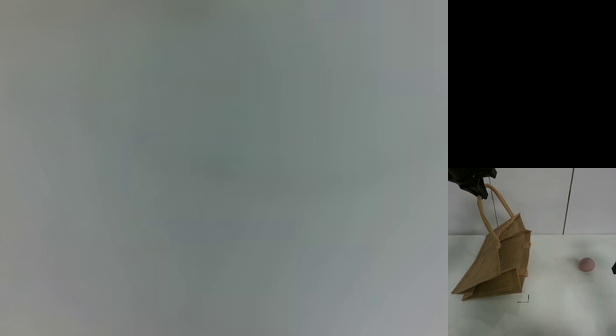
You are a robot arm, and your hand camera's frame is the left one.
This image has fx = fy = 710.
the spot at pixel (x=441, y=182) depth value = 32.3 cm
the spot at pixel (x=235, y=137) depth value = 32.3 cm
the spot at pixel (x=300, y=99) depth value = 32.3 cm
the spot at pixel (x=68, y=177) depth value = 32.4 cm
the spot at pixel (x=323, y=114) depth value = 32.3 cm
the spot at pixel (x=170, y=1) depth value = 32.4 cm
